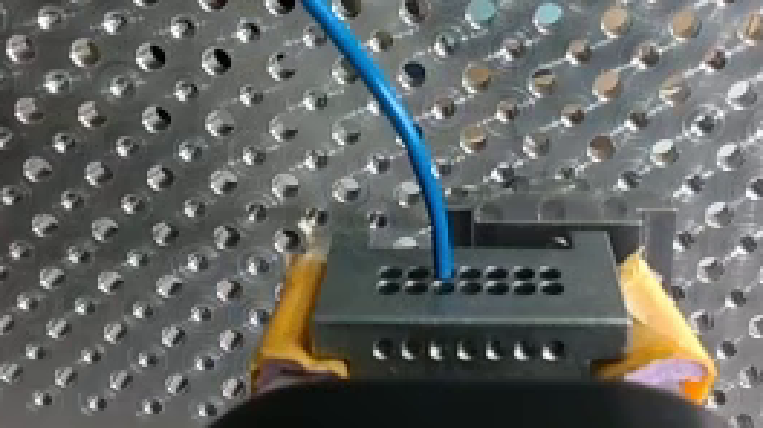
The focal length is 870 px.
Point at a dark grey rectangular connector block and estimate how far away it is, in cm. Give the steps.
Location: (527, 316)
Opposite edges: (312, 317), (624, 302)
Size in the image = √((624 - 312)² + (317 - 302)²) = 312 px
Real size ≈ 4.3 cm
Distance from the camera = focal length × real size / size in the image = 870 × 4.3 / 312 = 12.0 cm
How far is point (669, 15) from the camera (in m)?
0.29
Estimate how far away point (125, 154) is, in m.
0.32
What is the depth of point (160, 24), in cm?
29.9
